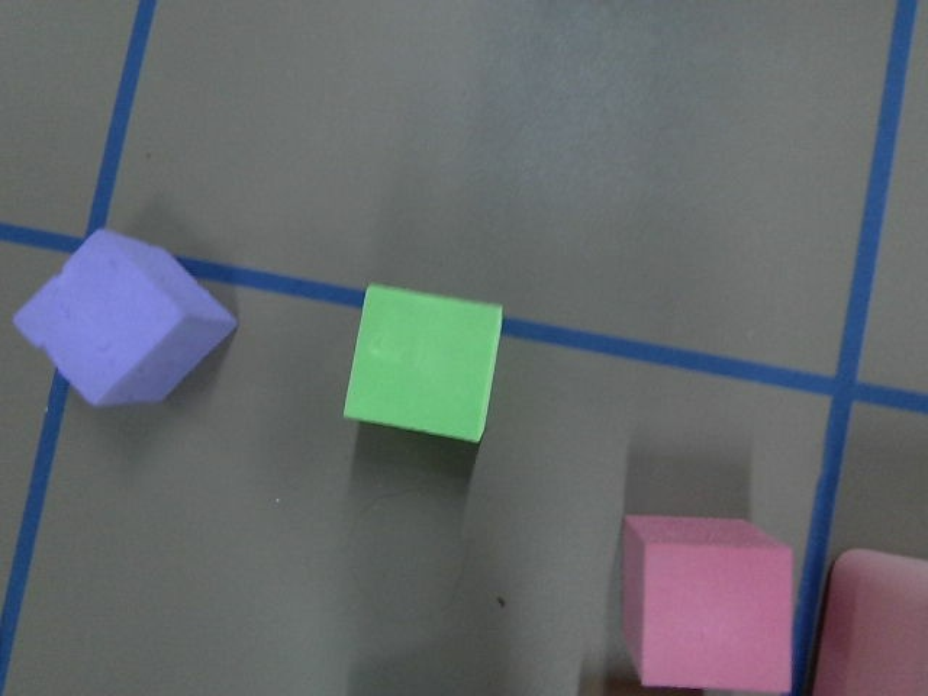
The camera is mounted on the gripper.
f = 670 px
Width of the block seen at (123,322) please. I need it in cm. 6.9
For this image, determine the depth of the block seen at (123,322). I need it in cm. 28.6
